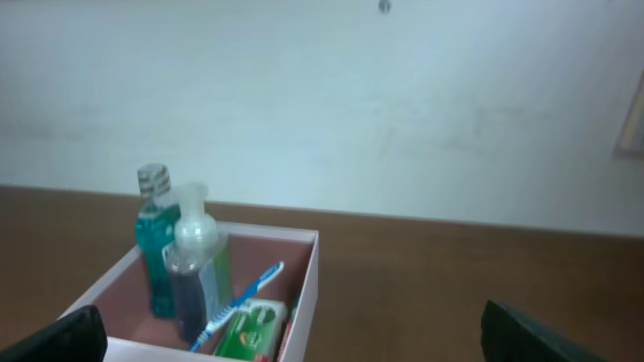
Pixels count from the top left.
How does the arm need to move the fingertips, in the gripper frame, to reach the green Dettol soap bar?
Answer: The fingertips need to go 3.5 centimeters to the left, 21.9 centimeters down and 20.0 centimeters forward.
By how much should the gripper move forward to bring its tips level with the teal bottle?
Answer: 26.6 centimeters more.
What is the depth gap between the gripper fingertips and the toothbrush, along the approach direction only?
Answer: 24.2 centimeters in the pointing direction.
Looking at the gripper, is the toothbrush off to its left or its right?
Answer: Left.
The teal bottle is on the left or the right of the end effector?
Answer: I'm going with left.
